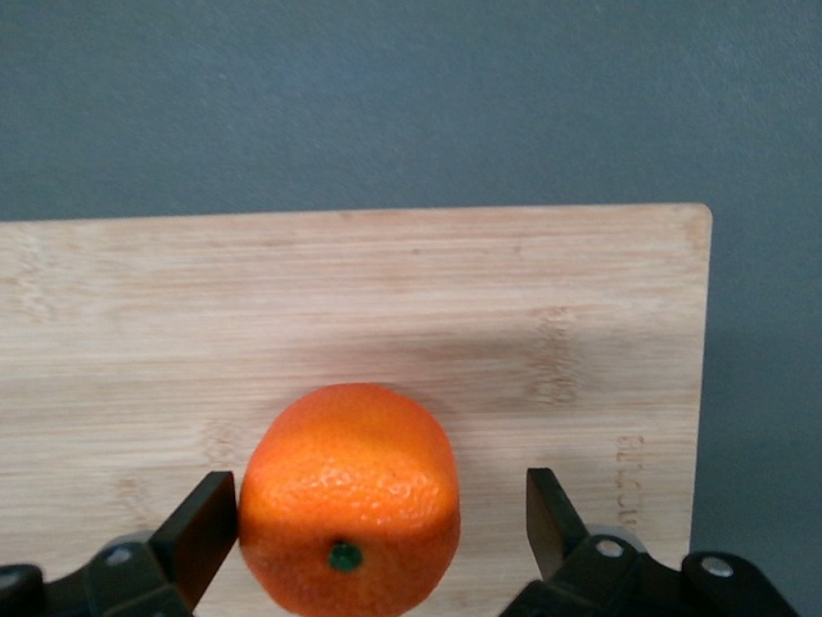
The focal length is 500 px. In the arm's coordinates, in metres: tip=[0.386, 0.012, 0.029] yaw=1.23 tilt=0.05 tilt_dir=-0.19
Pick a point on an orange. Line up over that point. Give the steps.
Orange: at (349, 494)
Spot straight below the gripper: (383, 502)
Error right in the image: about -0.005 m
Error up in the image: about 0.021 m
Image right, in the arm's axes = (cos(yaw), sin(yaw)) = (cos(1.23), sin(1.23)) = (0.334, 0.942)
Image up, in the arm's axes = (-sin(yaw), cos(yaw)) = (-0.942, 0.334)
Move = error right * image right + error up * image up = -0.005 * (0.334, 0.942) + 0.021 * (-0.942, 0.334) = (-0.021, 0.002) m
Target = tip + move = (0.386, 0.012) + (-0.021, 0.002) = (0.365, 0.014) m
Distance to move = sqrt((-0.021)^2 + 0.002^2) = 0.021 m
Already lined up (within 0.02 m)? 0.021 >= 0.02, so no
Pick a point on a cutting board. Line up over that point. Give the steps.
Cutting board: at (543, 328)
Spot straight below the gripper: (383, 502)
Error right in the image: about 0.057 m
Error up in the image: about 0.054 m
Image right, in the arm's axes = (cos(yaw), sin(yaw)) = (cos(1.23), sin(1.23)) = (0.334, 0.942)
Image up, in the arm's axes = (-sin(yaw), cos(yaw)) = (-0.942, 0.334)
Move = error right * image right + error up * image up = 0.057 * (0.334, 0.942) + 0.054 * (-0.942, 0.334) = (-0.032, 0.072) m
Target = tip + move = (0.386, 0.012) + (-0.032, 0.072) = (0.354, 0.084) m
Distance to move = sqrt((-0.032)^2 + 0.072^2) = 0.079 m
Already lined up (within 0.02 m)? 0.079 >= 0.02, so no
